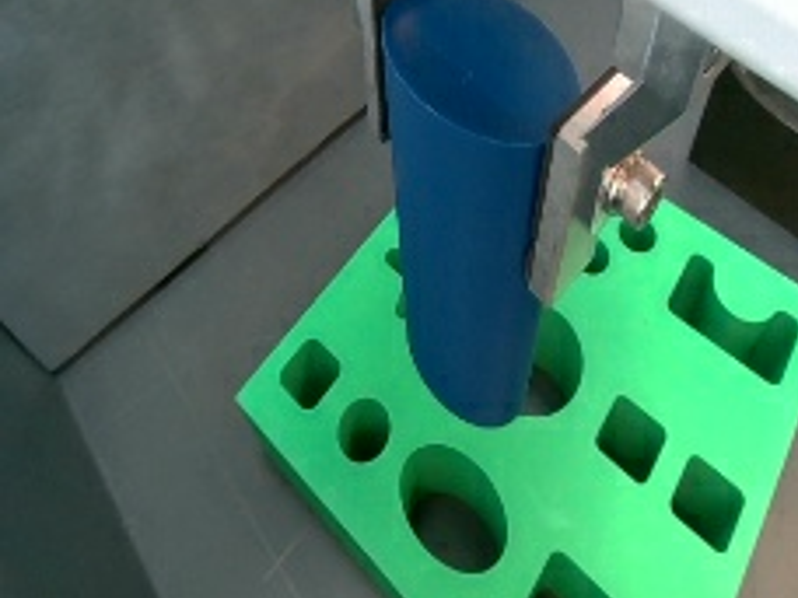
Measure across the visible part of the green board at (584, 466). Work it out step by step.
Physical span ≈ 24.6 cm
Opposite edges: (270, 353), (757, 528)
Apparent span = √((757 − 270)² + (528 − 353)²) = 517 px
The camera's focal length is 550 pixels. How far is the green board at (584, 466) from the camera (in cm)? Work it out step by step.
Distance = focal length × physical span / apparent span = 550 × 24.6 / 517 = 26.2 cm
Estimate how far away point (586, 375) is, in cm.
28.1
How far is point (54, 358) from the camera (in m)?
0.350
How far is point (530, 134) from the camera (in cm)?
11.9
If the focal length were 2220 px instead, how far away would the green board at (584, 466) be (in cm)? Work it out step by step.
Distance = focal length × physical span / apparent span = 2220 × 24.6 / 517 = 105.6 cm
